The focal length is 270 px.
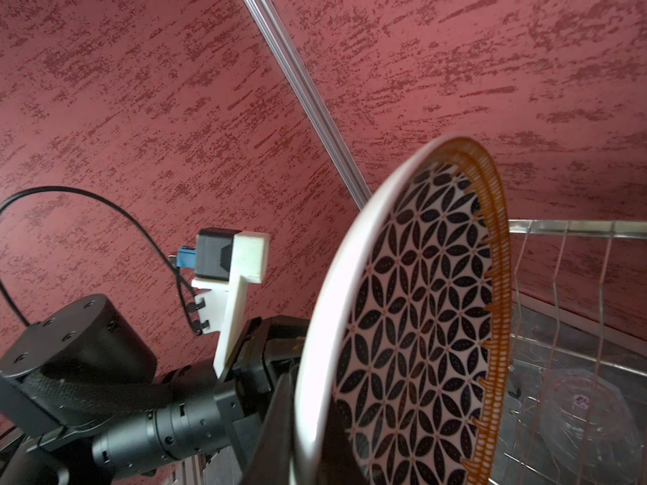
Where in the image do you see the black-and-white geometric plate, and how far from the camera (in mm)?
(418,314), 159 mm

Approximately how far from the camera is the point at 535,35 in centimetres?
27.2

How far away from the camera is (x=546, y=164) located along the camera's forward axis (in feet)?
1.161

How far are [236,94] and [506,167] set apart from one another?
48.3cm

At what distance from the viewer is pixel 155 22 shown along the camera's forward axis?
0.437 metres

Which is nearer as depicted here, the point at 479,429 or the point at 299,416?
the point at 299,416

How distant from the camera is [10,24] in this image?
348 millimetres

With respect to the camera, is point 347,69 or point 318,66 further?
point 318,66

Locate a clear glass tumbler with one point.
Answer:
(582, 411)

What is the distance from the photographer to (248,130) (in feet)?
1.849

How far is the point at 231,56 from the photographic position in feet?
1.680

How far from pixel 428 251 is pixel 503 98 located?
0.928 ft

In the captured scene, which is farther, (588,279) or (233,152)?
(233,152)

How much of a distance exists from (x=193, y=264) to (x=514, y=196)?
442 mm

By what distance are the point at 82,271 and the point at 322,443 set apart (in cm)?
60.2

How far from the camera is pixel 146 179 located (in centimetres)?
48.5

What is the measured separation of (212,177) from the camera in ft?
1.796

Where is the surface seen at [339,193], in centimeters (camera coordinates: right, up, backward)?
(3.9, 12.1, -72.5)

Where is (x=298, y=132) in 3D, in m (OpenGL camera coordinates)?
(-0.061, 0.239, -0.624)
